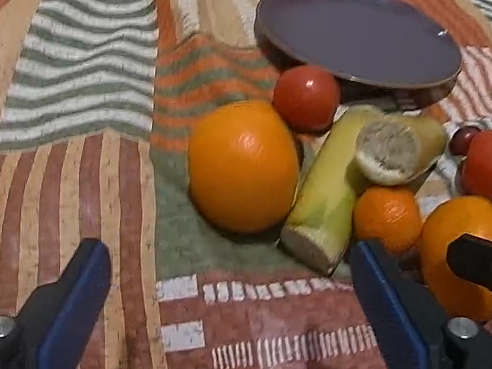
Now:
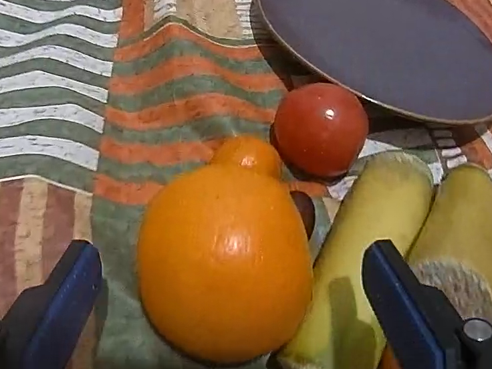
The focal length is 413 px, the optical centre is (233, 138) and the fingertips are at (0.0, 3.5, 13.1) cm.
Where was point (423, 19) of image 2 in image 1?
[391, 21]
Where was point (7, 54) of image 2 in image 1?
[75, 63]
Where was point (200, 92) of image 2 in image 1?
[220, 80]
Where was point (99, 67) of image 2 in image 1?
[146, 70]
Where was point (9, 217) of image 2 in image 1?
[93, 155]
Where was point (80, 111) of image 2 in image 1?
[136, 95]
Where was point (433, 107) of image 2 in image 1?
[393, 77]
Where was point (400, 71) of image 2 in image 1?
[370, 60]
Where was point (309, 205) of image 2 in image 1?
[300, 145]
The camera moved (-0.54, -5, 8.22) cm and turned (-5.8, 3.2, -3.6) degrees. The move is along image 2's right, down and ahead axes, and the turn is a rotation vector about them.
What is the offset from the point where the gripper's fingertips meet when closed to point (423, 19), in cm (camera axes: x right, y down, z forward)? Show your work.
Match in image 1: (391, 21)
Lens distortion: too large to triangulate
Depth ≈ 29.8 cm
Right of the camera ≈ 15.4 cm
Down from the camera ≈ -9.6 cm
From the fingertips = (right, down, depth) - fingertips = (15.4, -9.6, 29.8) - (0.0, 3.5, 13.1) = (15.4, -13.1, 16.7) cm
Would the fingertips close on that exact spot? no
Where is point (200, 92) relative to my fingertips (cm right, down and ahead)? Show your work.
Match in image 1: (220, 80)
Lens distortion: small
With the camera's turn undone = (220, 80) rotated by (5.8, -3.2, 3.6) degrees = (201, 35)
Disparity in y = 35 - 92 = -57 px
Pixels from centre = 35 - 138 = -103 px
Depth = (focal length × move down - pixels from centre × move ahead) / disparity = (413 × (-5) - (-103) × 8.22) / (-57) = (-2065 - (-846.66)) / (-57) = -1218.34 / (-57) = 21.4 cm
Right of the camera = (x - centre x) × depth / focal length = (200 - 233) × 21.4 / 413 = -1.7 cm
Down from the camera = (y - centre y) × depth / focal length = (92 - 138) × 21.4 / 413 = -2.4 cm
From the fingertips = (right, down, depth) - fingertips = (-1.7, -2.4, 21.4) - (0.0, 3.5, 13.1) = (-1.7, -5.9, 8.3) cm
Would the fingertips close on that exact spot? no
